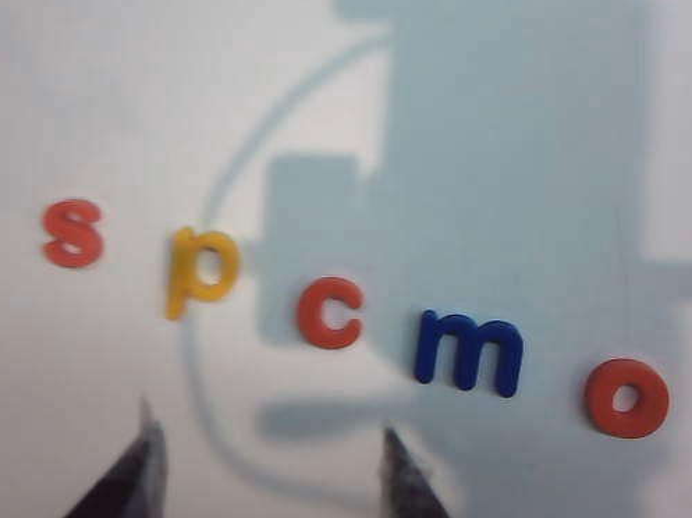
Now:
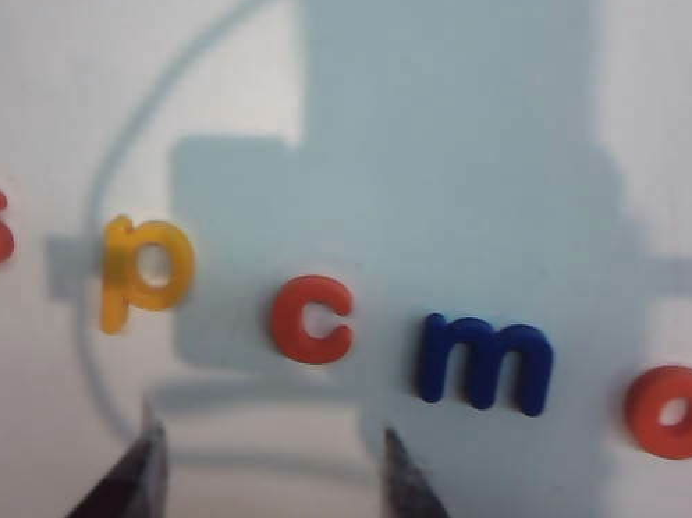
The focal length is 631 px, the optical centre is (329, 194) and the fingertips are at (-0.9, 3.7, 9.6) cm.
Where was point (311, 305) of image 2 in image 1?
[330, 301]
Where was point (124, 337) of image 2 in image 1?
[181, 324]
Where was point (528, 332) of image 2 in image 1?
[504, 327]
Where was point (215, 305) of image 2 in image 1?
[254, 300]
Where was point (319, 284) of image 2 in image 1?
[337, 284]
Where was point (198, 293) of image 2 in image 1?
[241, 289]
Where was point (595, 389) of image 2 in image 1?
[560, 376]
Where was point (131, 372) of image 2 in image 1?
[185, 354]
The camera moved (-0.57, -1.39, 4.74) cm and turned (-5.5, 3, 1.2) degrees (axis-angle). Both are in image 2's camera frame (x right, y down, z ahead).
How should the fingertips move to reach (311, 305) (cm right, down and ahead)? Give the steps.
In image 1: (330, 301)
Lens distortion: small
Corrected for the turn = (330, 301) rotated by (5.5, -3, -1.2) degrees = (299, 240)
Shift in y = 240 - 305 = -65 px
Pixels from centre = 240 - 194 = 46 px
Depth = (focal length × move down - pixels from centre × move ahead) / shift = (631 × (-1.39) - 46 × 4.74) / (-65) = (-877.09 - 218.04) / (-65) = -1095.13 / (-65) = 16.8 cm
Right of the camera = (x - centre x) × depth / focal length = (311 - 329) × 16.8 / 631 = -0.5 cm
Down from the camera = (y - centre y) × depth / focal length = (305 - 194) × 16.8 / 631 = 3.0 cm
From the fingertips = (right, down, depth) - fingertips = (-0.5, 3.0, 16.8) - (-0.9, 3.7, 9.6) = (0.4, -0.7, 7.2) cm
Between the fingers? no
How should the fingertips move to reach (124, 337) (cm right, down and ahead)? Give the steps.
In image 1: (181, 324)
Lens distortion: small
Corrected for the turn = (181, 324) rotated by (5.5, -3, -1.2) degrees = (150, 267)
Shift in y = 267 - 337 = -70 px
Pixels from centre = 267 - 194 = 73 px
Depth = (focal length × move down - pixels from centre × move ahead) / shift = (631 × (-1.39) - 73 × 4.74) / (-70) = (-877.09 - 346.02) / (-70) = -1223.11 / (-70) = 17.5 cm
Right of the camera = (x - centre x) × depth / focal length = (124 - 329) × 17.5 / 631 = -5.7 cm
Down from the camera = (y - centre y) × depth / focal length = (337 - 194) × 17.5 / 631 = 4.0 cm
From the fingertips = (right, down, depth) - fingertips = (-5.7, 4.0, 17.5) - (-0.9, 3.7, 9.6) = (-4.8, 0.3, 7.9) cm
Between the fingers? no
